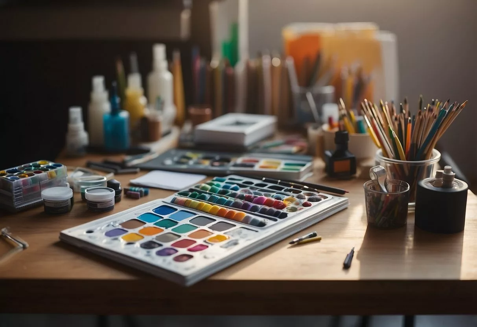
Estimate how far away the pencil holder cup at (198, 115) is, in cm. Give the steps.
Edges: (188, 115), (211, 115)
Real size ≈ 6.8 cm
Size in the image = 211 − 188 = 23 px
Focal length ≈ 530 px
Distance from the camera = focal length × real size ÷ size in the image = 530 × 6.8 ÷ 23 = 156.7 cm
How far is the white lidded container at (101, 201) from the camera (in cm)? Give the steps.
Edges: (85, 199), (114, 199)
Real size ≈ 5.2 cm
Size in the image = 114 − 85 = 29 px
Distance from the camera = focal length × real size ÷ size in the image = 530 × 5.2 ÷ 29 = 95.0 cm
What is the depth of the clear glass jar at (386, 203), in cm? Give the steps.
Edges: (387, 179), (387, 228)
Real size ≈ 8.0 cm
Size in the image = 228 − 179 = 49 px
Distance from the camera = focal length × real size ÷ size in the image = 530 × 8.0 ÷ 49 = 86.5 cm
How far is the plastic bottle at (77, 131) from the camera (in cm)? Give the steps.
Edges: (77, 106), (77, 155)
Real size ≈ 12.3 cm
Size in the image = 155 − 106 = 49 px
Distance from the camera = focal length × real size ÷ size in the image = 530 × 12.3 ÷ 49 = 133.0 cm
